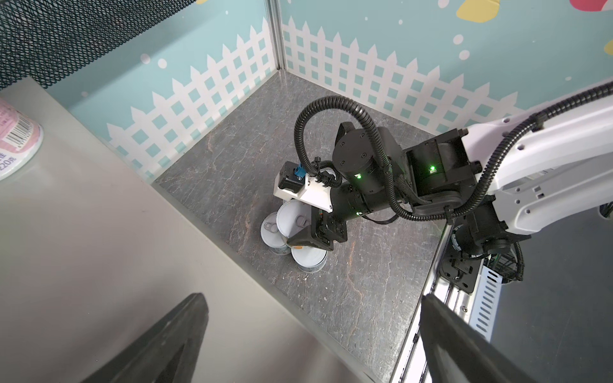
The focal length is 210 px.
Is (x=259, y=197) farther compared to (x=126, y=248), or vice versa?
(x=259, y=197)

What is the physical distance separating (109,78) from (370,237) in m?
0.661

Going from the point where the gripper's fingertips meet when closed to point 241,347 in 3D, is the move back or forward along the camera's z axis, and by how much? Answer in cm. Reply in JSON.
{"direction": "forward", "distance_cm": 2.6}

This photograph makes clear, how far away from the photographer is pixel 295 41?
29.93 inches

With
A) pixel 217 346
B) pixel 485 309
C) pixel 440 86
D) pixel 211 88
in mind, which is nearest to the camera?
pixel 217 346

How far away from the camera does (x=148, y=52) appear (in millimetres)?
495

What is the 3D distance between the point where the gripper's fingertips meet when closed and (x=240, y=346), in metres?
0.058

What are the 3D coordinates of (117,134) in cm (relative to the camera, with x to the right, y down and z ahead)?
(-46.6, -11.1, 51.3)

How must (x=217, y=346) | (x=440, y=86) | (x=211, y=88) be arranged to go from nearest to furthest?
(x=217, y=346) → (x=440, y=86) → (x=211, y=88)

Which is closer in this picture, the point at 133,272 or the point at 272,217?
the point at 133,272

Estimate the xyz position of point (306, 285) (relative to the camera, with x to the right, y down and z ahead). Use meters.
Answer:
(-0.010, 0.201, 0.457)

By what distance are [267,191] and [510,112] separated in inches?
25.33

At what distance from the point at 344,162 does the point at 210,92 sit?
1.968ft

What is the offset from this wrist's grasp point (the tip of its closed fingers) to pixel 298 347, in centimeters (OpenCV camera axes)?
(-0.6, 3.4, 2.5)

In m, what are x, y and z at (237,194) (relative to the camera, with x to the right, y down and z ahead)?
(-0.194, 0.024, 0.568)

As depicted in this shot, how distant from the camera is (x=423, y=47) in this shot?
54.6 cm

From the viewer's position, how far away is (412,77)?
2.013ft

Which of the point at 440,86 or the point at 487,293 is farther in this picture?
the point at 440,86

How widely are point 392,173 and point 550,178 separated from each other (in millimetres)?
256

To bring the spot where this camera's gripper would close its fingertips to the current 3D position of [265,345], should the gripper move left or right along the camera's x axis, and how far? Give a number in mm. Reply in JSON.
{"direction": "left", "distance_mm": 25}

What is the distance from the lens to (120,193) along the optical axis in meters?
0.170

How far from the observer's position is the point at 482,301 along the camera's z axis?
0.430 meters

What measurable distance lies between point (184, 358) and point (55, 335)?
0.111m

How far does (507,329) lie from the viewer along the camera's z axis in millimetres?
408

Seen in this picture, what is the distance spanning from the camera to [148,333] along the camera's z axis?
0.070 metres

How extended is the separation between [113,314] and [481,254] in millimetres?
571

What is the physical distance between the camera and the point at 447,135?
25.9cm
